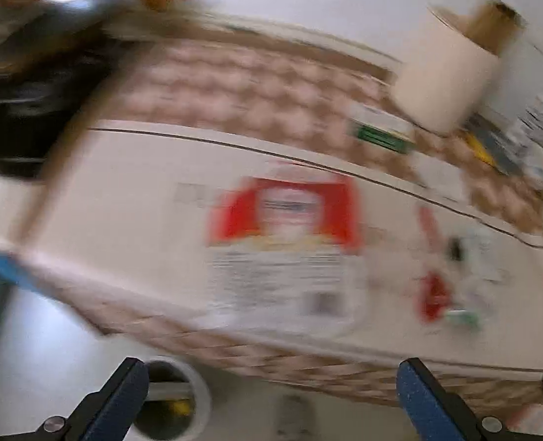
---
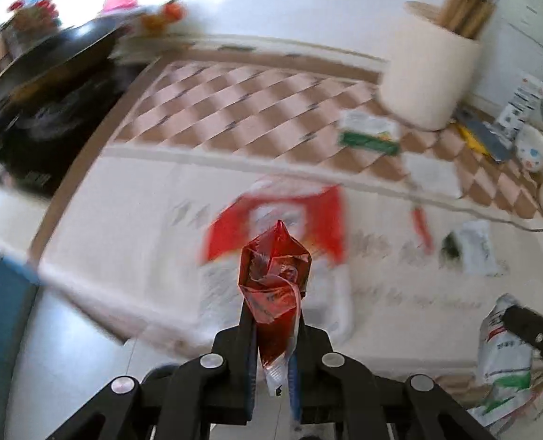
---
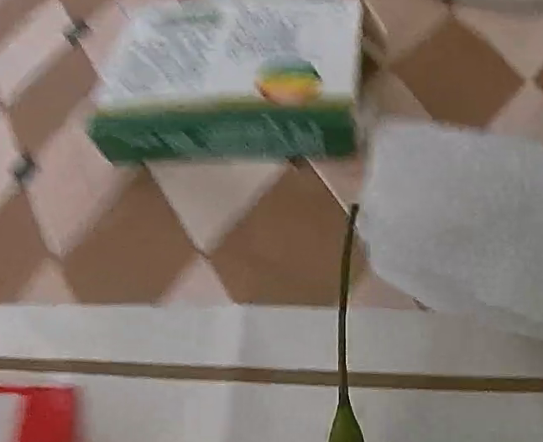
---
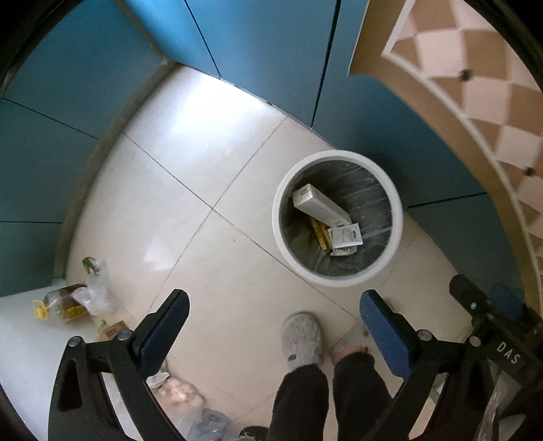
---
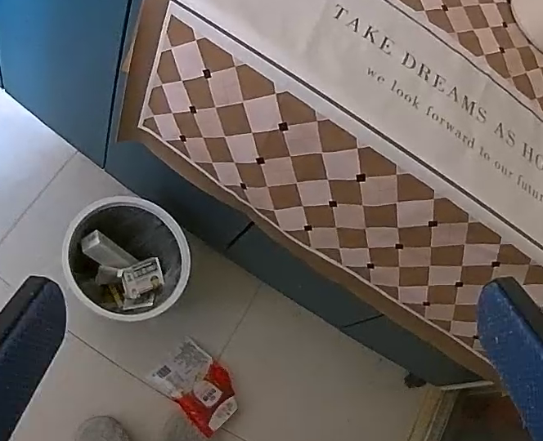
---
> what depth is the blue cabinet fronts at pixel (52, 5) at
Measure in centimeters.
68.2cm
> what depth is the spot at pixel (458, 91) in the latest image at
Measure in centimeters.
63.3cm
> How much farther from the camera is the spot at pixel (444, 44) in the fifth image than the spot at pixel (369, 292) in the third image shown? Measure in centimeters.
48.5cm
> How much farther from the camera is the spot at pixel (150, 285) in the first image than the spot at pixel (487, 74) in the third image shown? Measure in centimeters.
7.4cm
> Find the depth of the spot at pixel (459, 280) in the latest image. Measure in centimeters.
71.0cm
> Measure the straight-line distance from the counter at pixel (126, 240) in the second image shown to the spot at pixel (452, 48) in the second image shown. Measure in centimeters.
53.9cm
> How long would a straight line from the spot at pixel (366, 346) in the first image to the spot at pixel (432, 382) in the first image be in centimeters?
22.4cm
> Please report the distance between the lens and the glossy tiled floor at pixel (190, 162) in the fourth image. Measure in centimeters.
63.1cm
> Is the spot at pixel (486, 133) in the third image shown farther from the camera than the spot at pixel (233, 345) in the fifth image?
no
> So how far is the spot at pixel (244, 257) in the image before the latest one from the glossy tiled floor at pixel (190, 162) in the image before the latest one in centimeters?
36.3cm
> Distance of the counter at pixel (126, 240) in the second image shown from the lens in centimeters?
33.2cm
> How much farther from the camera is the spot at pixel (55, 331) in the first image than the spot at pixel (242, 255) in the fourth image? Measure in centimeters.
25.7cm
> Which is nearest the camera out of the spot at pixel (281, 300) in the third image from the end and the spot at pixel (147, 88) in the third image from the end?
the spot at pixel (281, 300) in the third image from the end
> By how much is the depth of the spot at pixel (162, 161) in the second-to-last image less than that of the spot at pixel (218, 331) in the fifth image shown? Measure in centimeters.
54.9cm
